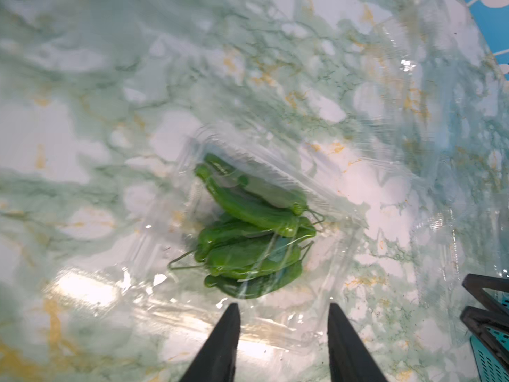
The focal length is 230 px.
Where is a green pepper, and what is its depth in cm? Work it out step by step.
Pixel: (245, 209)
Edges: (203, 182), (295, 232)
Apparent size = √((295 − 203)² + (232 − 182)²) = 105 px
True size ≈ 9.7 cm
Depth = focal length × true size ÷ apparent size = 230 × 9.7 ÷ 105 = 21.2 cm
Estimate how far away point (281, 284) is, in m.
0.253
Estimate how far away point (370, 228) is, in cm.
31.8
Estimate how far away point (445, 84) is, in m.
0.367
